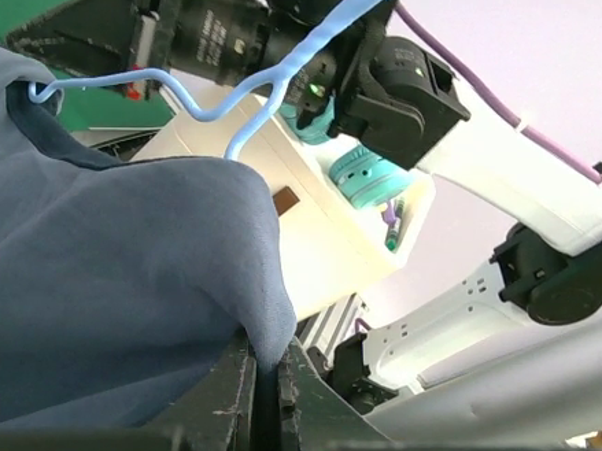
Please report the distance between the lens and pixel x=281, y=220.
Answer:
56.2 cm
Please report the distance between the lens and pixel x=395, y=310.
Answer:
99.9 cm
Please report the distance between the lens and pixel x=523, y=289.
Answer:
49.3 cm
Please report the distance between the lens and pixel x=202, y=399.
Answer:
8.5 cm
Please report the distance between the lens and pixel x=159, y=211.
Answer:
15.4 cm
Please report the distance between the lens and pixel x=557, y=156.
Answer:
43.3 cm
